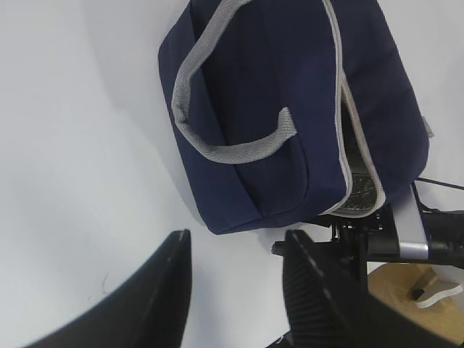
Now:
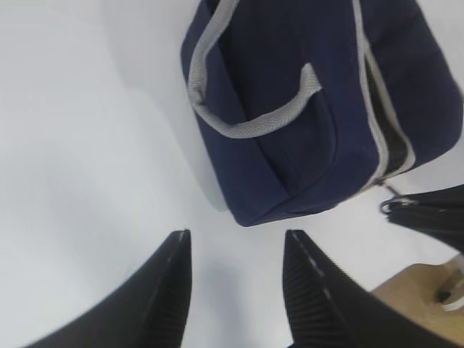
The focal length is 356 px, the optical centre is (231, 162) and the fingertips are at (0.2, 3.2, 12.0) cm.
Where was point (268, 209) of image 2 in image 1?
[240, 223]
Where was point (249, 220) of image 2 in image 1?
[220, 229]
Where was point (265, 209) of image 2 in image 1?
[237, 223]
